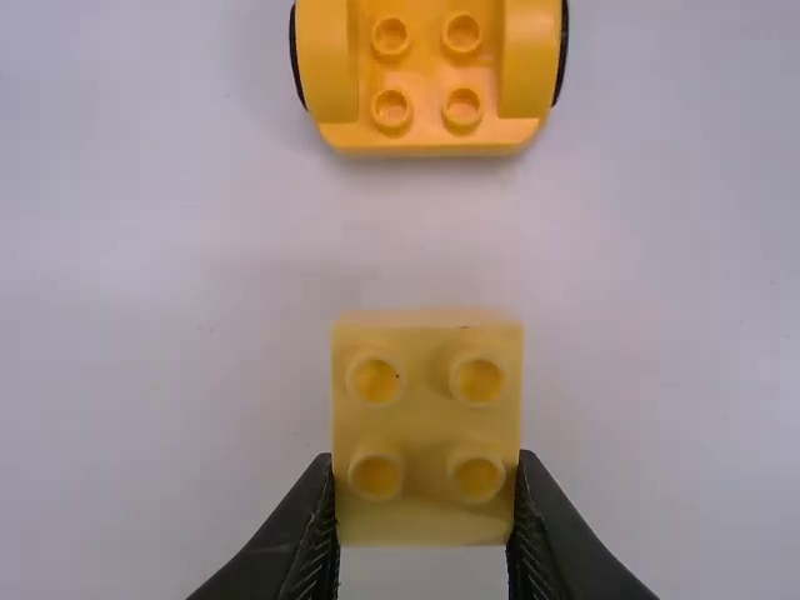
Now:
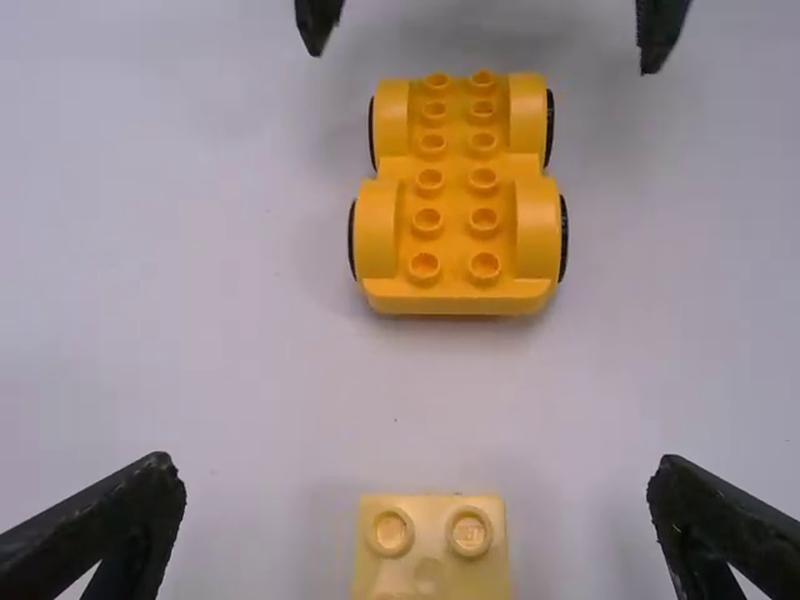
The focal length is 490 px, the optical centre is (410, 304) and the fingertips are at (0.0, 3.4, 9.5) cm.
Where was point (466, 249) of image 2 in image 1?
[441, 78]
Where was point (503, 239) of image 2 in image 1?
[486, 62]
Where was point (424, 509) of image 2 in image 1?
[421, 341]
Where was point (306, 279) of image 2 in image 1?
[252, 103]
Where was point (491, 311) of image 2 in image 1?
[472, 154]
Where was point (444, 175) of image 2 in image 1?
out of view
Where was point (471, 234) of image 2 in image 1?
[447, 55]
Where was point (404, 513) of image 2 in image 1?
[396, 346]
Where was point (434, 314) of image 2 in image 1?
[405, 157]
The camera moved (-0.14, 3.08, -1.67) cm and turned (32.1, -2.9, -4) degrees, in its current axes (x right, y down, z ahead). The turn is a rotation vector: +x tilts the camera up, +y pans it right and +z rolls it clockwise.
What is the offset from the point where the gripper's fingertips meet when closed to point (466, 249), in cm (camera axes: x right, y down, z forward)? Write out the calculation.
Same point in image 1: (441, 78)
Lens distortion: small
Corrected for the turn = (441, 78) rotated by (-32.1, 2.9, 4) degrees = (468, 370)
Parallax in y = 370 - 249 = 121 px
Pixels from centre = 370 - 304 = 66 px
Depth = (focal length · move down - pixels from centre · move ahead) / parallax = (490 · 3.08 - 66 · (-1.67)) / 121 = (1509.2 - (-110.22)) / 121 = 1619.42 / 121 = 13.4 cm
Right of the camera = (x - centre x) · depth / focal length = (466 - 410) · 13.4 / 490 = 1.5 cm
Down from the camera = (y - centre y) · depth / focal length = (249 - 304) · 13.4 / 490 = -1.5 cm
Offset = (right, down, depth) - fingertips = (1.5, -1.5, 13.4) - (0.0, 3.4, 9.5) = (1.5, -4.9, 3.9) cm
Between the fingers? no
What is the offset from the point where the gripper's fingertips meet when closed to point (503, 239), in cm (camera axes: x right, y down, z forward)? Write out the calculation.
Same point in image 1: (486, 62)
Lens distortion: small
Corrected for the turn = (486, 62) rotated by (-32.1, 2.9, 4) degrees = (510, 359)
Parallax in y = 359 - 239 = 120 px
Pixels from centre = 359 - 304 = 55 px
Depth = (focal length · move down - pixels from centre · move ahead) / parallax = (490 · 3.08 - 55 · (-1.67)) / 120 = (1509.2 - (-91.85)) / 120 = 1601.05 / 120 = 13.3 cm
Right of the camera = (x - centre x) · depth / focal length = (503 - 410) · 13.3 / 490 = 2.5 cm
Down from the camera = (y - centre y) · depth / focal length = (239 - 304) · 13.3 / 490 = -1.8 cm
Offset = (right, down, depth) - fingertips = (2.5, -1.8, 13.3) - (0.0, 3.4, 9.5) = (2.5, -5.2, 3.8) cm
Between the fingers? no
